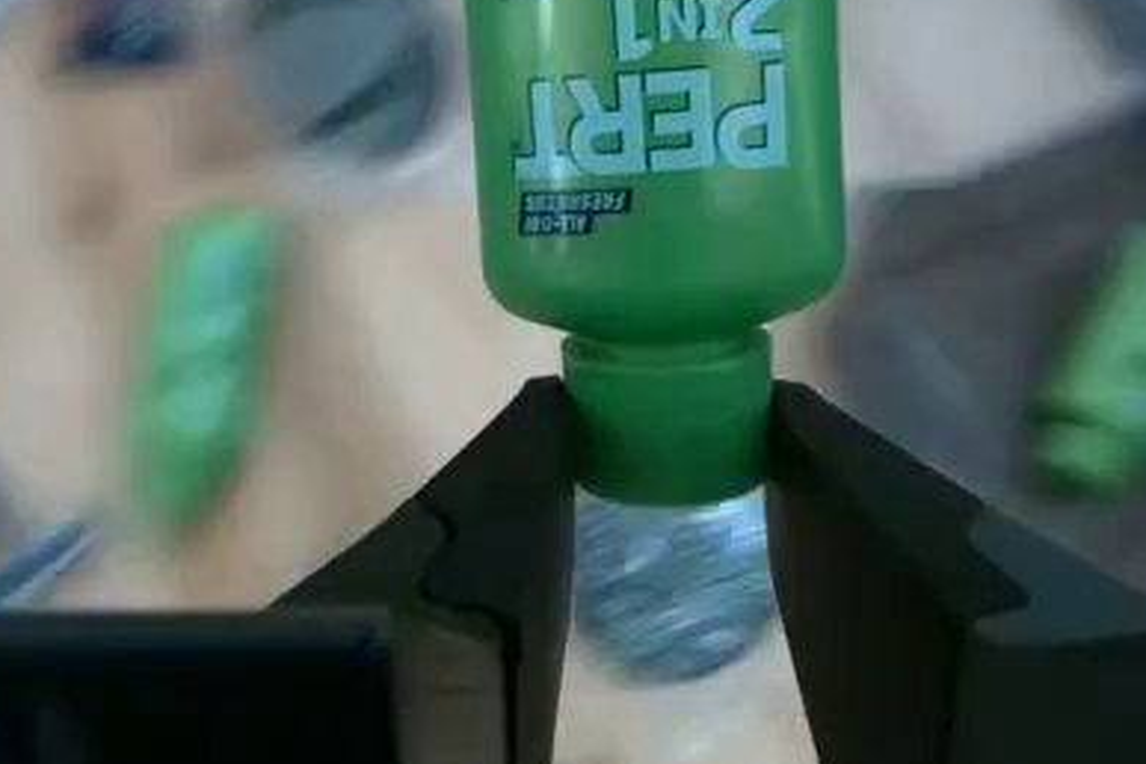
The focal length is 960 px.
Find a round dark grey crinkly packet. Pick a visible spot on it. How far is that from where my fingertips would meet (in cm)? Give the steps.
Where the fingertips would meet: pixel (671, 421), depth ~ 10.9 cm
Round dark grey crinkly packet: pixel (336, 16), depth ~ 38.6 cm
Forward = object depth - fingertip depth = 38.6 - 10.9 = 27.7 cm
Right of the fingertips ~ -10.8 cm
Down from the fingertips ~ -11.6 cm
Straight-line distance = sqrt(forward**2 + right**2 + down**2) = sqrt(27.7**2 + (-10.8)**2 + (-11.6)**2) = 31.9 cm
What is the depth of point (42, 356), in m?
0.326
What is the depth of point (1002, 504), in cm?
30.3
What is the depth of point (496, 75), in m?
0.088
